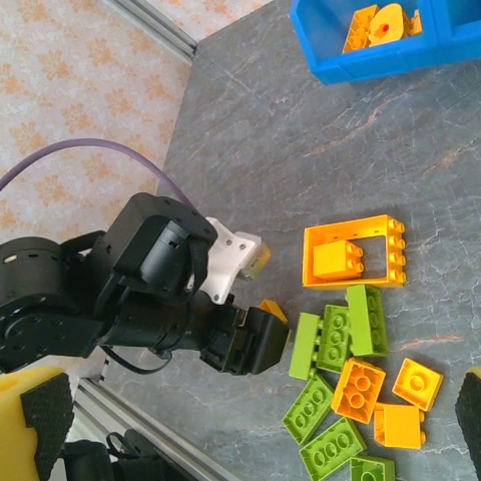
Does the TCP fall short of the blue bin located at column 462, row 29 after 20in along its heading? no
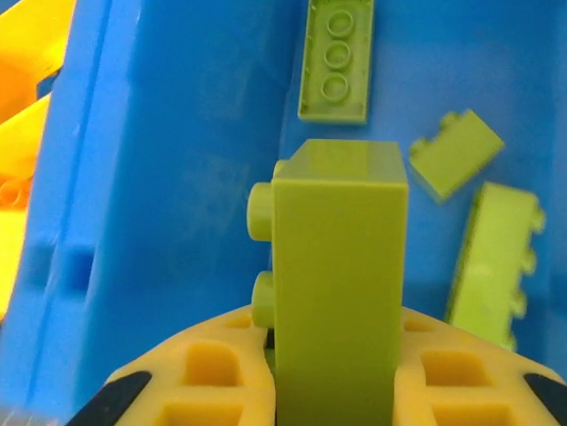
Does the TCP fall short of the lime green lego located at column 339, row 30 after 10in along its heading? no
